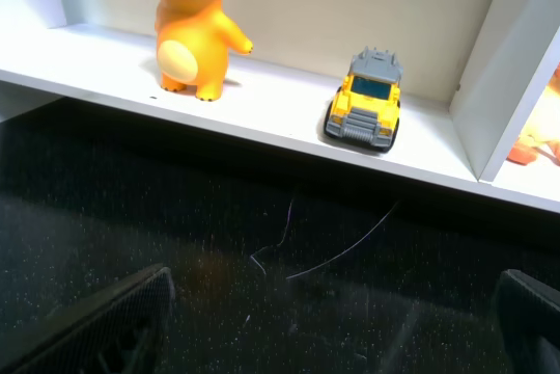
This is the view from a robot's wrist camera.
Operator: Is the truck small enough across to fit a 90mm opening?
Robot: yes
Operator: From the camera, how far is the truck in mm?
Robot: approximately 277mm
